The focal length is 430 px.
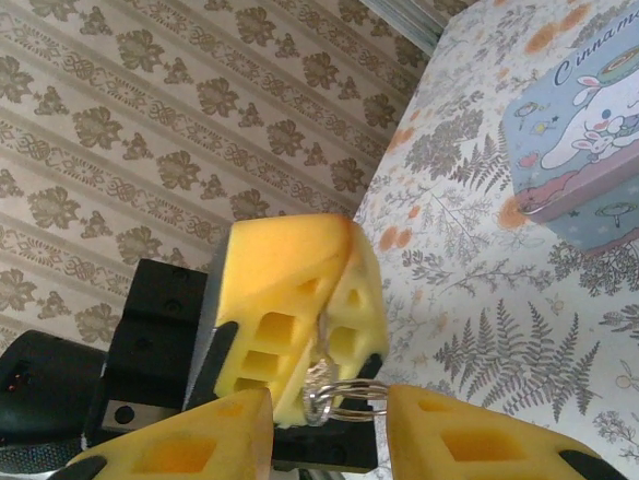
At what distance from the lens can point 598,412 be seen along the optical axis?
0.867 ft

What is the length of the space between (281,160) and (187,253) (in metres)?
0.23

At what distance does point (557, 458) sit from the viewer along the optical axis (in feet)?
0.20

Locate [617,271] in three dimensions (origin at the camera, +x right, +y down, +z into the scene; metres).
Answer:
(0.210, 0.022, 0.295)

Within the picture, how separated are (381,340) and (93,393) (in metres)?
0.14

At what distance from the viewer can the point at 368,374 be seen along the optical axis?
0.13 meters

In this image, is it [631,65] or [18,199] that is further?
[18,199]

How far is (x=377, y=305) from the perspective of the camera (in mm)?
117

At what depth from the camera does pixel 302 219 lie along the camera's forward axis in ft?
0.38

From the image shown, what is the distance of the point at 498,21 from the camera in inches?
23.94

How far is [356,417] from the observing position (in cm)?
13.9

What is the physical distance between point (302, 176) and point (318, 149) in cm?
6.0

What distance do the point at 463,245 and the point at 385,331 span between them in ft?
1.18

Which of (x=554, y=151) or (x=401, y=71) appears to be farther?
(x=401, y=71)

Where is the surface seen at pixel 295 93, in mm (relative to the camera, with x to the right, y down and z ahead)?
(-44, -265, 775)

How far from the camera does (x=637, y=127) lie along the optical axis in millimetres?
247
